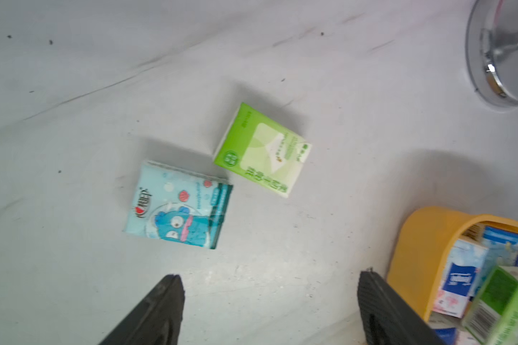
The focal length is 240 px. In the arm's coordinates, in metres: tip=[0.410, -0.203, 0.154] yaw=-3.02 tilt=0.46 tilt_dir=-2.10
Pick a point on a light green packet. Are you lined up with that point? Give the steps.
Light green packet: pixel (508, 306)
Spot straight below the gripper: (223, 196)
Error right in the picture ≈ 0.258 m
Error up in the picture ≈ -0.107 m
Picture right, in the arm's axes = (cos(yaw), sin(yaw)) = (cos(-3.02), sin(-3.02)) = (-0.993, -0.121)
Picture up, in the arm's axes = (-sin(yaw), cos(yaw)) = (0.121, -0.993)
Move = error right × picture right + error up × picture up = 0.258 × (-0.993, -0.121) + (-0.107) × (0.121, -0.993) = (-0.269, 0.075) m
Goal = tip + move = (0.410, -0.203) + (-0.269, 0.075) = (0.141, -0.128) m
Length of the move = √((-0.269)² + 0.075²) = 0.279 m
Lined up (within 0.02 m)? 0.279 ≥ 0.02, so no
